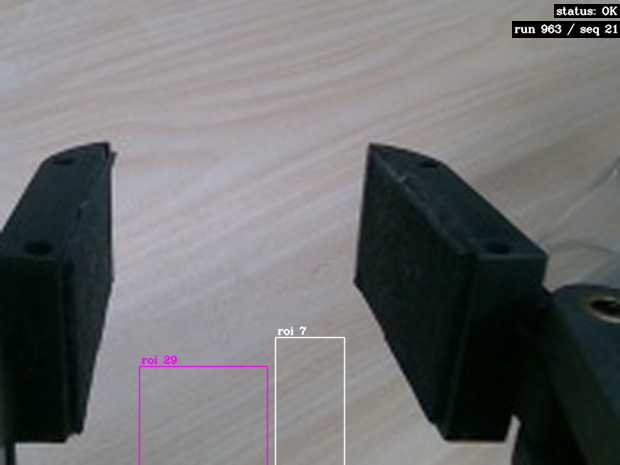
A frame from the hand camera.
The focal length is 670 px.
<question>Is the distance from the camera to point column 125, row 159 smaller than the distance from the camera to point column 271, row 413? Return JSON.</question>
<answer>{"answer": false}</answer>
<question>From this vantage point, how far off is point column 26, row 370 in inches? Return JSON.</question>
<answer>{"answer_in": 3.1}</answer>
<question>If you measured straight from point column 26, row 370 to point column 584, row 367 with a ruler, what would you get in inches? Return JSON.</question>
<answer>{"answer_in": 2.4}</answer>
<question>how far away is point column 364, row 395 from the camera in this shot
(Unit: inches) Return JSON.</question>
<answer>{"answer_in": 8.7}</answer>
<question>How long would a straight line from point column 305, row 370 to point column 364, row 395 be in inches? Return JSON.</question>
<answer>{"answer_in": 0.8}</answer>
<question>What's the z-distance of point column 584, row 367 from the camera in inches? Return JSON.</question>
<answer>{"answer_in": 2.8}</answer>
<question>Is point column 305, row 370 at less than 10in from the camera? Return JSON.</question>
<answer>{"answer": true}</answer>
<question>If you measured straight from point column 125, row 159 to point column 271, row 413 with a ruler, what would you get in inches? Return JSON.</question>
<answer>{"answer_in": 4.1}</answer>
